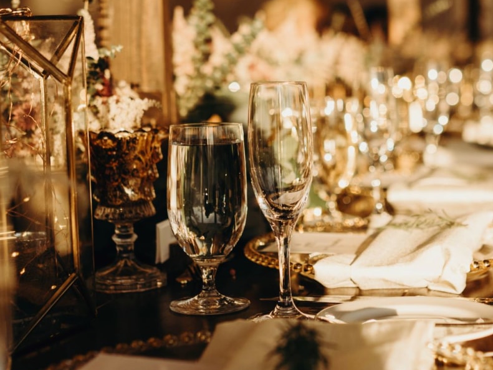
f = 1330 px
Tell me if the stemmed wine glass at (281, 168) would slide into a 0.1 feet opening without touching the sides.

no

Seen from the camera, which is farther off, the white floral arrangement at (258, 51) or the stemmed wine glass at (281, 168)? Reply in plain English.

From the camera's viewpoint, the farther of the white floral arrangement at (258, 51) and the stemmed wine glass at (281, 168) is the white floral arrangement.

How much distance separates the camera from the gold-framed glass lantern (feet)? No need to be exact. Reply in plain English.

The depth at the gold-framed glass lantern is 4 feet.

I'm wondering how far the white floral arrangement at (258, 51) is from the stemmed wine glass at (281, 168). Give it in feet. No need to be exact. Reply in plain English.

The straight-line distance between the stemmed wine glass at (281, 168) and the white floral arrangement at (258, 51) is 4 feet.

